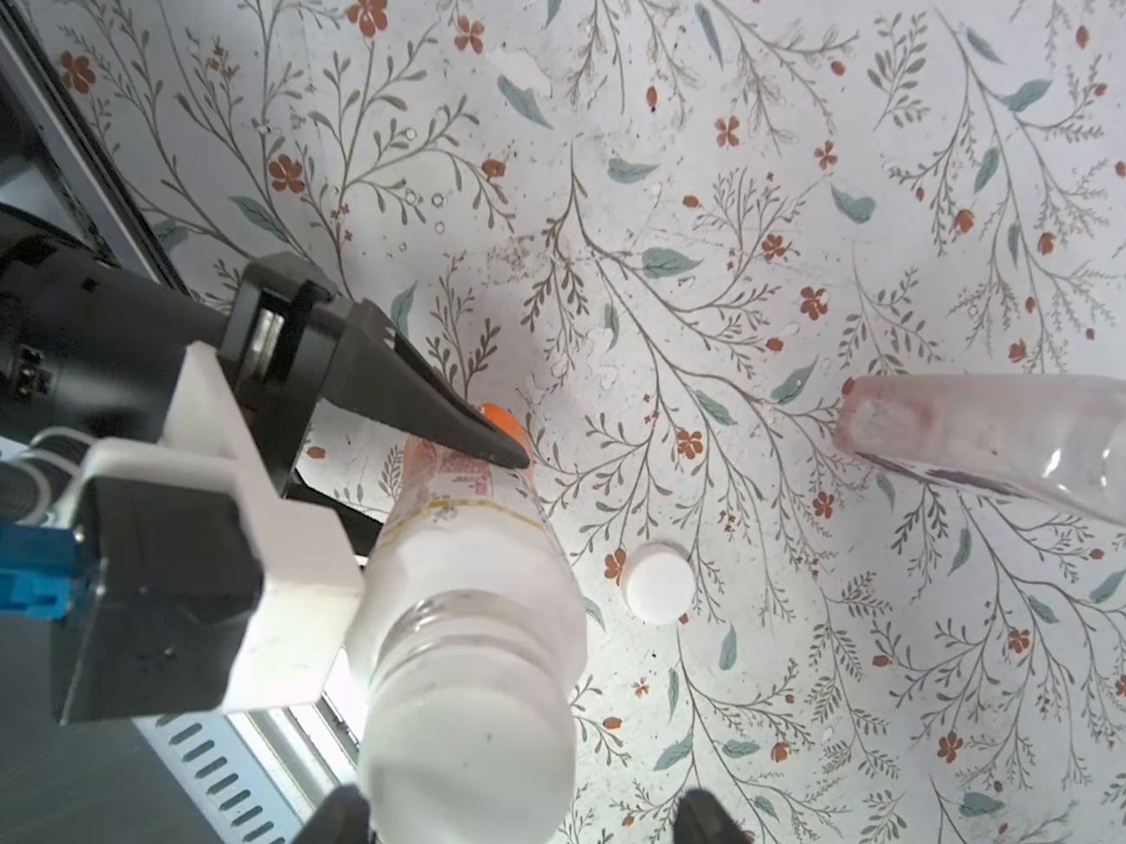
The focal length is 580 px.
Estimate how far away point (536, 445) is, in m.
0.31
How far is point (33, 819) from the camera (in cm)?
30.5
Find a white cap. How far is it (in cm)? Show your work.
Location: (659, 582)
Edges: (640, 547), (676, 618)
Apparent size = √((676 − 640)² + (618 − 547)²) = 80 px
Actual size ≈ 4.3 cm
Distance from the camera = focal length × actual size ÷ apparent size = 580 × 4.3 ÷ 80 = 31.2 cm
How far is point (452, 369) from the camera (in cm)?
29.5
